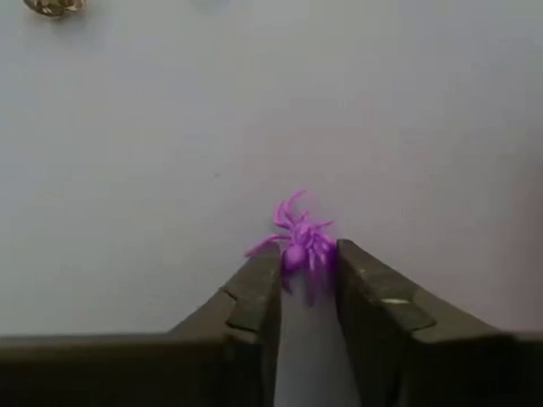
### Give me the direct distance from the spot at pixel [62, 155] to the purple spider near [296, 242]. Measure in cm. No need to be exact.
9 cm

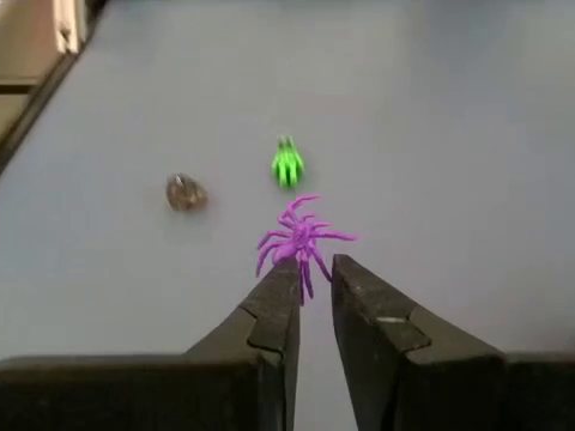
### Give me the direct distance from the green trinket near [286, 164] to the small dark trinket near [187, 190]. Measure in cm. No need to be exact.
6 cm

